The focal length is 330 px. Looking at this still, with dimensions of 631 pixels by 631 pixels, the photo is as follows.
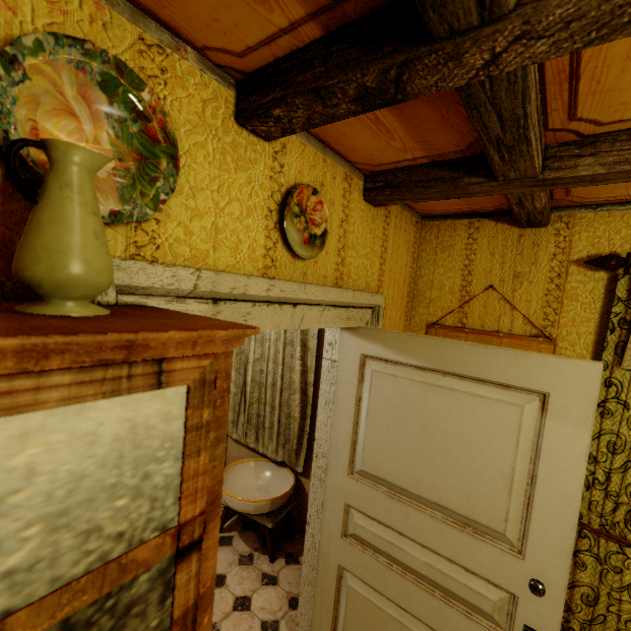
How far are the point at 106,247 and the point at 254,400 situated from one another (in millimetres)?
2957

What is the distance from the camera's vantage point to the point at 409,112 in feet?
3.70

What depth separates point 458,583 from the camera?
1446 millimetres

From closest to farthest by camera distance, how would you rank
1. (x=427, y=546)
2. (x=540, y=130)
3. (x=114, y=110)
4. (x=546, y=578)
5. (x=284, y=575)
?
(x=114, y=110) → (x=540, y=130) → (x=546, y=578) → (x=427, y=546) → (x=284, y=575)

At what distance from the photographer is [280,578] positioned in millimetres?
2569

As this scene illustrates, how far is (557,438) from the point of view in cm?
124

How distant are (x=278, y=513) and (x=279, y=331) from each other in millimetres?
1612

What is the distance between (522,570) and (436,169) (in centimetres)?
174

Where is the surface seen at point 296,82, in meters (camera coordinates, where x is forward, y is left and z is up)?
(0.90, 0.05, 0.64)

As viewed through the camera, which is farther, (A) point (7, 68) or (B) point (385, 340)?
(B) point (385, 340)

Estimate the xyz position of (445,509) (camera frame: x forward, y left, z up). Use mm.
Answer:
(1488, -598, -893)

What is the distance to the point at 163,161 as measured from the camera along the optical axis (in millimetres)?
859

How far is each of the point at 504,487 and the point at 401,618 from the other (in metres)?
0.91

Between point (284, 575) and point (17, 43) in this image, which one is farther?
point (284, 575)

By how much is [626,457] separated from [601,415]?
0.74 feet

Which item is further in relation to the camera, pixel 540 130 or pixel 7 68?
pixel 540 130

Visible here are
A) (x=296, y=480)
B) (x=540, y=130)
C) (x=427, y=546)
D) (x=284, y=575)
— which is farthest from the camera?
(x=296, y=480)

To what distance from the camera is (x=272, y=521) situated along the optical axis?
271 centimetres

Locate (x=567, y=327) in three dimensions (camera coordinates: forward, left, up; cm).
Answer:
(191, -147, -7)

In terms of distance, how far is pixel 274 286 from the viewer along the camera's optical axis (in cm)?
118

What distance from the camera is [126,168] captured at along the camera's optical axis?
0.81m

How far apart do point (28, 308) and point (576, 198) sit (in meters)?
2.35

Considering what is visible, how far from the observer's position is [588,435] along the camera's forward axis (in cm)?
119
